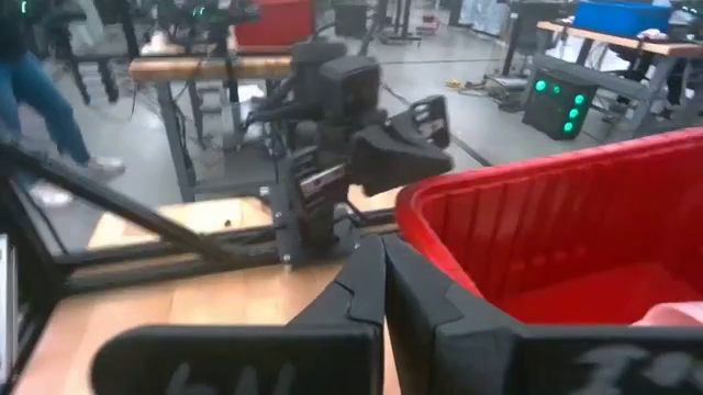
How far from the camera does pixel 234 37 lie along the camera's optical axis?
1544 millimetres

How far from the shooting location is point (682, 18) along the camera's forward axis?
113.91 inches

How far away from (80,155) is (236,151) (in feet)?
3.015

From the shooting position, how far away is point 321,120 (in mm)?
355

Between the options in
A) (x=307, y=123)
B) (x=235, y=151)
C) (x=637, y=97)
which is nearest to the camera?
(x=307, y=123)

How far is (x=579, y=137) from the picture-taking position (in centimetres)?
325.3

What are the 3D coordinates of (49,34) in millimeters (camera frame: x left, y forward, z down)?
(1158, 1365, -623)

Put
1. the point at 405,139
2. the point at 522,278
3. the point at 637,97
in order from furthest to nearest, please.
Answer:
the point at 637,97, the point at 522,278, the point at 405,139

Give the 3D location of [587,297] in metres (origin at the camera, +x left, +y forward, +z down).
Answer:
(-0.315, 0.471, 0.136)

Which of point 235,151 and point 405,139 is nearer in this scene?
point 405,139

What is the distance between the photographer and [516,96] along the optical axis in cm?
378.4

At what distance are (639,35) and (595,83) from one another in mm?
427

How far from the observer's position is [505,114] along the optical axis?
366.8cm

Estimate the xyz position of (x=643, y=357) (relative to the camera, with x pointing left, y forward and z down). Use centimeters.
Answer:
(-2.8, 3.4, 1.6)

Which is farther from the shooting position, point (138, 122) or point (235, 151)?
point (138, 122)

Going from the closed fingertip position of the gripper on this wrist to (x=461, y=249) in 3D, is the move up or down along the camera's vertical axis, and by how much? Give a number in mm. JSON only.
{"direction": "down", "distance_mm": 40}

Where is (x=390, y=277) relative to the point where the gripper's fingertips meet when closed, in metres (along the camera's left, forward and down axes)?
(0.000, -0.019, 0.002)

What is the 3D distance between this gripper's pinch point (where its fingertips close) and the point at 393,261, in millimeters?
22

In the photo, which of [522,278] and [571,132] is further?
[571,132]

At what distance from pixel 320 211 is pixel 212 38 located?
149.1cm

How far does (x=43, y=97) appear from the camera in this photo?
1.832 meters

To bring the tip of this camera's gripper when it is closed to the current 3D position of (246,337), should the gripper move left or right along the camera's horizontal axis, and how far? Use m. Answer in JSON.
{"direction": "left", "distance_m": 0.021}

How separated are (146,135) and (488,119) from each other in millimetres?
3064

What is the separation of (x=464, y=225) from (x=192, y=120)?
95.77 inches

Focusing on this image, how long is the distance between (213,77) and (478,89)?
3359mm

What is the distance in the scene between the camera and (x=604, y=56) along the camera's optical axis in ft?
10.777

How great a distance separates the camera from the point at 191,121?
94.20 inches
